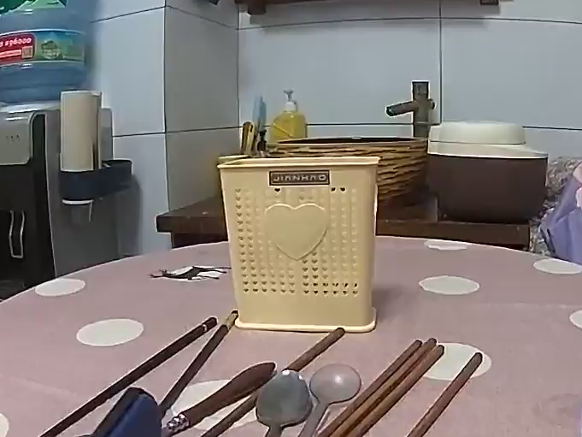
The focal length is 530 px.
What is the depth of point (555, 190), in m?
1.03
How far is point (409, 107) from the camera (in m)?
1.30
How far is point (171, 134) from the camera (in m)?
1.16
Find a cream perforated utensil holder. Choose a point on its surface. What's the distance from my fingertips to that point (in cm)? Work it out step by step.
Where the fingertips would meet: at (374, 384), depth ≈ 12.9 cm
Cream perforated utensil holder: at (300, 218), depth ≈ 45.7 cm
Ahead = object depth - fingertip depth = 45.7 - 12.9 = 32.8 cm
Right of the fingertips ≈ -6.2 cm
Down from the fingertips ≈ -5.5 cm
Distance = √(ahead² + right² + down²) = √(32.8² + (-6.2)² + (-5.5)²) = 33.8 cm
